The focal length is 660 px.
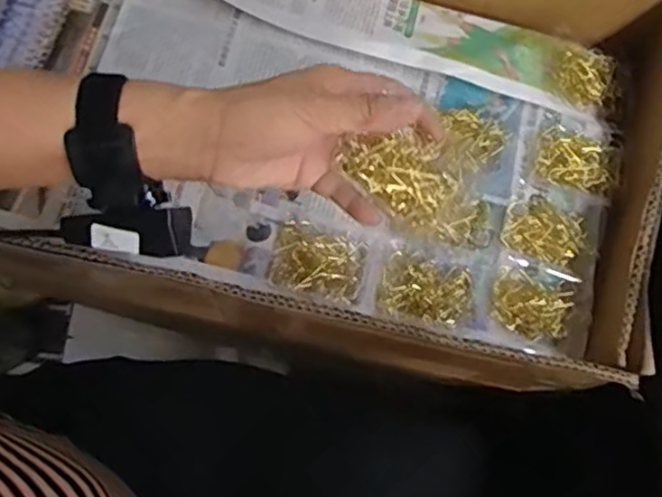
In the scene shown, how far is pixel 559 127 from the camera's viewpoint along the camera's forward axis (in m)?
0.544

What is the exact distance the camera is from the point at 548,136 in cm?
53.4

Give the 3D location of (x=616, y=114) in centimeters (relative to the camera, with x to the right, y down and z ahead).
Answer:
(24.5, -11.5, 56.3)

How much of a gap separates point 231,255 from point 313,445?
266 mm

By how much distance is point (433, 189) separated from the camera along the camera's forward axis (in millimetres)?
384

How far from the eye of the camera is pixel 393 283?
49.2cm

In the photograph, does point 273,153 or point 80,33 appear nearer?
point 273,153

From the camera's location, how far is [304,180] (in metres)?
0.387

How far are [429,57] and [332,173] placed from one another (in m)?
0.214

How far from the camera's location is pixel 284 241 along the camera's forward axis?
1.624 ft

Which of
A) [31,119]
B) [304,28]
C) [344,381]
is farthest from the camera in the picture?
[344,381]

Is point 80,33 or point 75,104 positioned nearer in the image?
point 75,104

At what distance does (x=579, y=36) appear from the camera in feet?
1.886

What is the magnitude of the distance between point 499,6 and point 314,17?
160 mm

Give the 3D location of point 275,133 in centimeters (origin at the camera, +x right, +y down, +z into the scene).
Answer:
(-2.9, -6.1, 34.5)

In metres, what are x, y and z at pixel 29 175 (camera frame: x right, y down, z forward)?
(-0.162, -0.039, 0.351)

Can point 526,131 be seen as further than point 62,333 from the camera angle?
No

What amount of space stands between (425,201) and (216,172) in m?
0.121

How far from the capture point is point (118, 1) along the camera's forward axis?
1.745 feet

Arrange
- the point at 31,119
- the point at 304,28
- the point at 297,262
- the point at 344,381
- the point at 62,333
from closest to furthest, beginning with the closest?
the point at 31,119 → the point at 297,262 → the point at 304,28 → the point at 344,381 → the point at 62,333

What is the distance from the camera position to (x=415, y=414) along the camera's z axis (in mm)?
651

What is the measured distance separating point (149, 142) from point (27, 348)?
2.895 ft

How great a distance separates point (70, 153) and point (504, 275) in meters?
0.322
